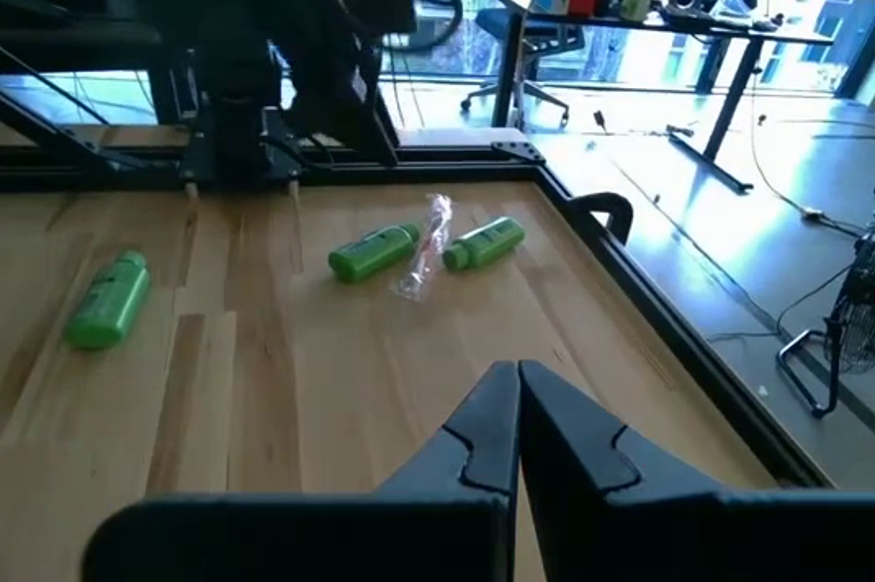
* **the green bottle at (100, 321) depth from viewpoint:** 38.3 cm
* **the green bottle at (100, 321)_width:** 4.2 cm
